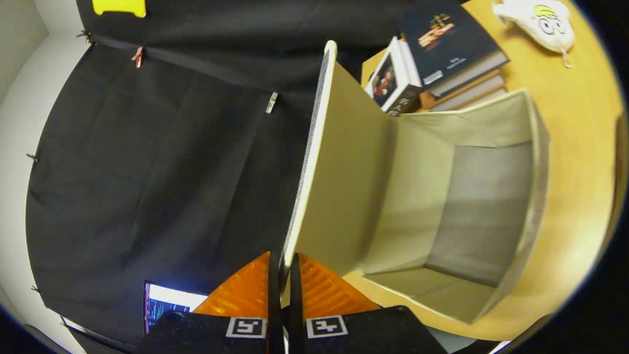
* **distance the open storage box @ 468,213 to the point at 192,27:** 1070mm
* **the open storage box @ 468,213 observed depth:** 323mm
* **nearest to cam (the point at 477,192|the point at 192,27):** the point at 477,192
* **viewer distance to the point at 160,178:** 845mm
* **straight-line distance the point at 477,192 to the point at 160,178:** 1046mm
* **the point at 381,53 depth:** 723mm
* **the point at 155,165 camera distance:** 836mm
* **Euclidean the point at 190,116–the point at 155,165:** 286mm
